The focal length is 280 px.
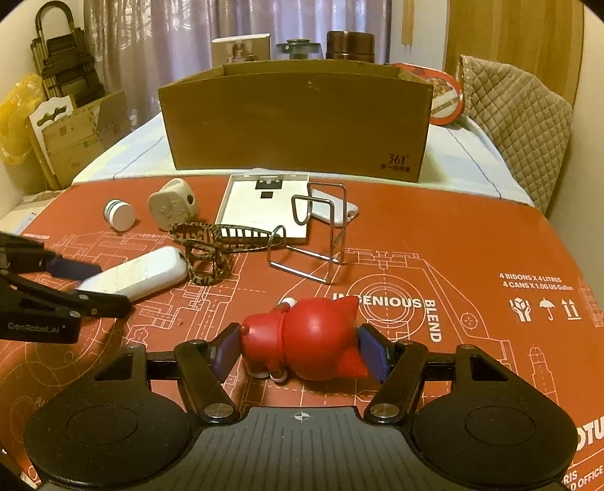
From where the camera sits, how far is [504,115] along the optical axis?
1.681 ft

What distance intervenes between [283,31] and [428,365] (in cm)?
160.1

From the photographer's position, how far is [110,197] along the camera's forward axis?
332mm

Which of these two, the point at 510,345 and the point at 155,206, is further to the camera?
the point at 155,206

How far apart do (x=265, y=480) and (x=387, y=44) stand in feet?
5.169

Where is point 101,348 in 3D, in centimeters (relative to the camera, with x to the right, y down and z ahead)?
(-15.1, 6.5, 16.7)

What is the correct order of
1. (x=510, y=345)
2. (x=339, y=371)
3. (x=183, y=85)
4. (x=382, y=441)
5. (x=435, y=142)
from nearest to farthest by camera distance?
(x=382, y=441) → (x=339, y=371) → (x=510, y=345) → (x=183, y=85) → (x=435, y=142)

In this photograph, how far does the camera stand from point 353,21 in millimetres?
1019

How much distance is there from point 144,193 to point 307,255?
0.248m

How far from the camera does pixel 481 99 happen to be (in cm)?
51.5

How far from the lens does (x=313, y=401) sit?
0.148m

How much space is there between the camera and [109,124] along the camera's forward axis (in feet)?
2.966

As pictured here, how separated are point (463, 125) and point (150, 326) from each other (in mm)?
692

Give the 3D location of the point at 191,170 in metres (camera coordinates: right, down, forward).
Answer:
(-0.154, -0.128, 0.362)

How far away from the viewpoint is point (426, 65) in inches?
25.52

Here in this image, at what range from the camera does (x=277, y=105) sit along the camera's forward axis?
0.928 ft

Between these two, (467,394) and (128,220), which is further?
(128,220)

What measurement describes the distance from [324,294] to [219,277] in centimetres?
8.5

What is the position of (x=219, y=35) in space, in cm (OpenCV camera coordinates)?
(-43.0, -119.2, 109.1)

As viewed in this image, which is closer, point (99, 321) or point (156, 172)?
point (99, 321)

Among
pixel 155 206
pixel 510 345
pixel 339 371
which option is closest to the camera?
pixel 339 371

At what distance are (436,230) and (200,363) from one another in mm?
252

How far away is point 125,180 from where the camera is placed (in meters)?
0.368
